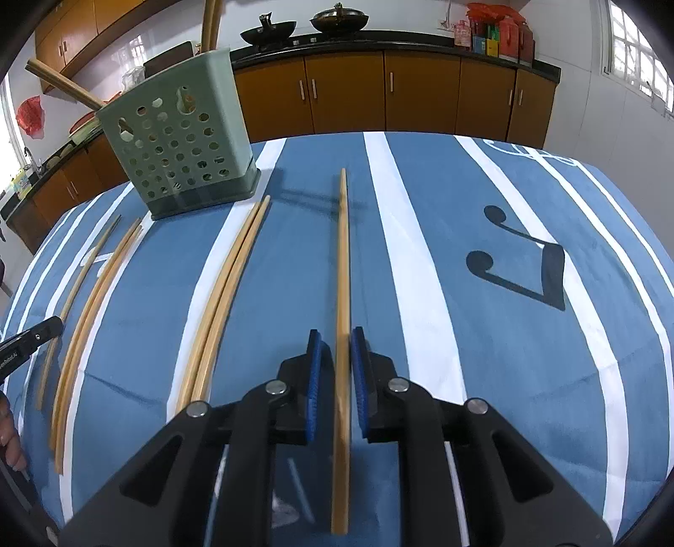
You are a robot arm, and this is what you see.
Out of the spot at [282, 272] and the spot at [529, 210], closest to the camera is the spot at [282, 272].
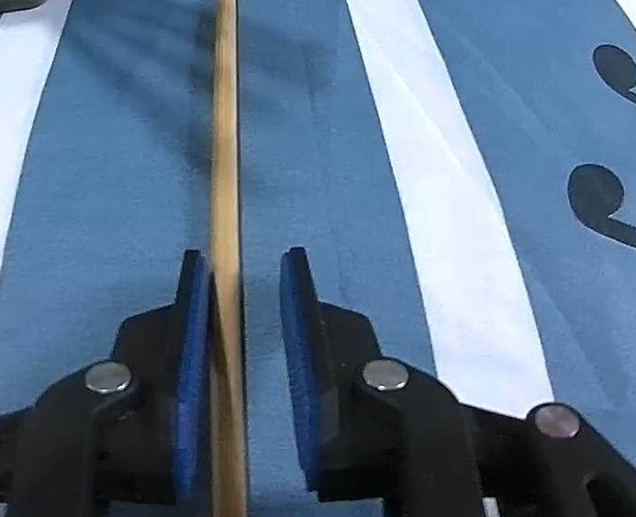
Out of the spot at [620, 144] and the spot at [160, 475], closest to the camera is the spot at [160, 475].
